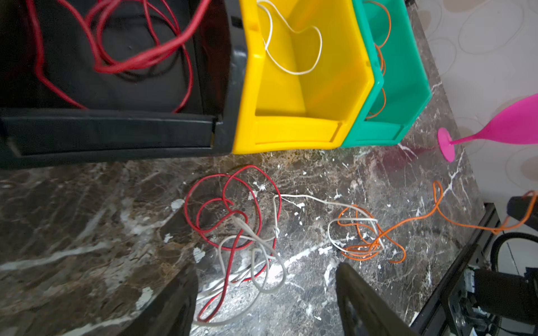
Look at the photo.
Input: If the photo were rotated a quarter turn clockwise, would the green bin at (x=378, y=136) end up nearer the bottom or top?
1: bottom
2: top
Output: 1
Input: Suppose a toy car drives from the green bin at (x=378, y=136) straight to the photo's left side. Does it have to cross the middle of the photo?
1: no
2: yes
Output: 2
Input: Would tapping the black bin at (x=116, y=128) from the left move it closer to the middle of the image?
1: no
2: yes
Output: 2
